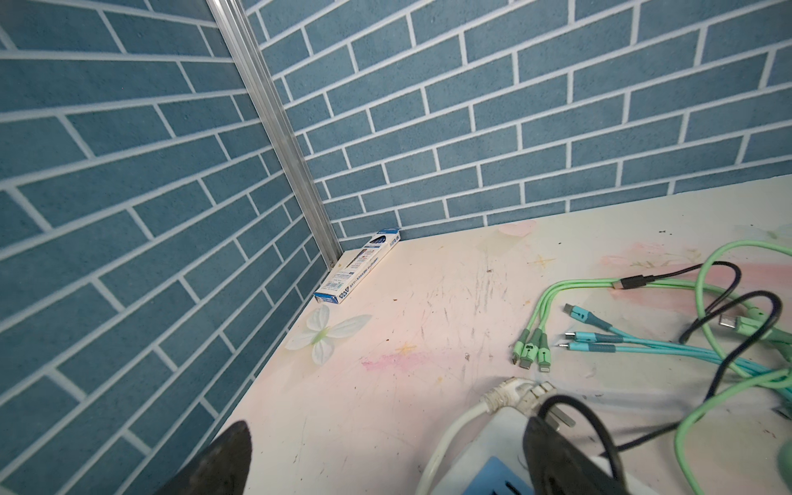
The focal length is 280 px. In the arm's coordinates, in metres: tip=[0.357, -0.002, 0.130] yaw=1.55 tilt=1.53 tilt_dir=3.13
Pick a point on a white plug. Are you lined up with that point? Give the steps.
White plug: at (510, 392)
Where the gripper would land if lowered vertically: below the image
Offset right in the image ≈ 0.072 m
Offset up in the image ≈ 0.092 m
Image right, in the arm's axes = (cos(yaw), sin(yaw)) = (cos(1.55), sin(1.55)) = (0.021, 1.000)
Image up, in the arm's axes = (-sin(yaw), cos(yaw)) = (-1.000, 0.021)
Move = offset right · image right + offset up · image up = 0.072 · (0.021, 1.000) + 0.092 · (-1.000, 0.021) = (-0.090, 0.074) m
Goal = tip + move = (0.357, -0.002) + (-0.090, 0.074) = (0.267, 0.072) m
Distance to move = √((-0.090)² + 0.074²) = 0.117 m
Lined up (within 0.02 m)? 0.117 ≥ 0.02, so no
